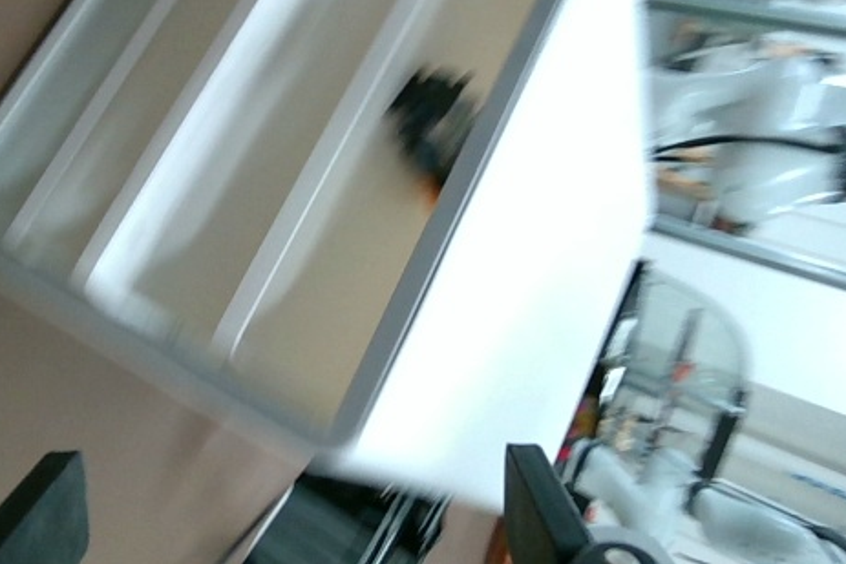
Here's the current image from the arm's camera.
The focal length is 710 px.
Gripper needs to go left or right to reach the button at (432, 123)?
Right

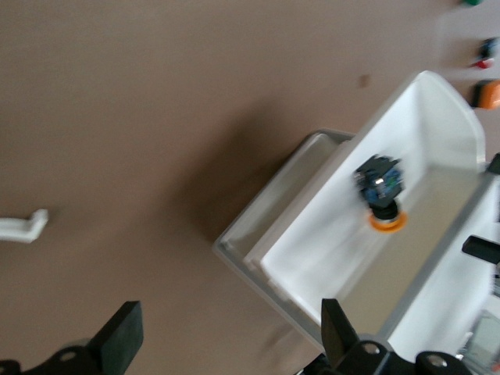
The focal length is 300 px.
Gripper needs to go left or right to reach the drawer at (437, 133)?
Right

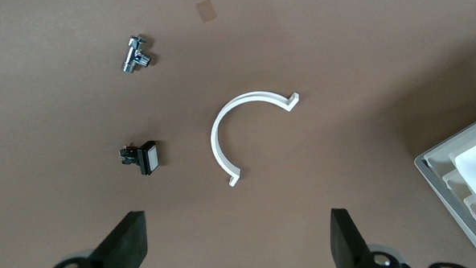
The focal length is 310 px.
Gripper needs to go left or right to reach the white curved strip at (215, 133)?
Left

